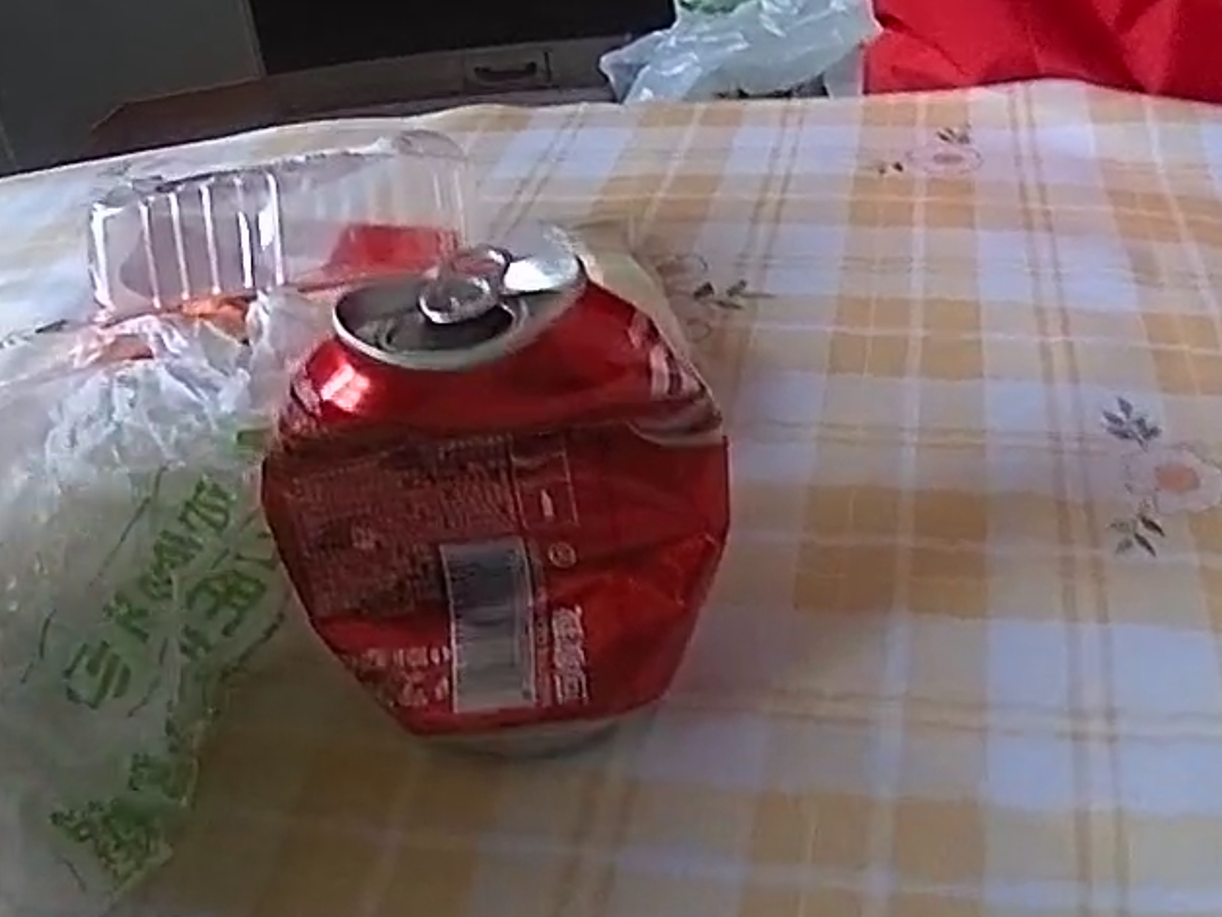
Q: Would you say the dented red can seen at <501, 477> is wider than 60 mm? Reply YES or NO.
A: YES
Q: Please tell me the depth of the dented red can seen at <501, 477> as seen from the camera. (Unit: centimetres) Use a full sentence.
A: Relative to the camera, the dented red can seen at <501, 477> sits at a depth of 24.4 cm.
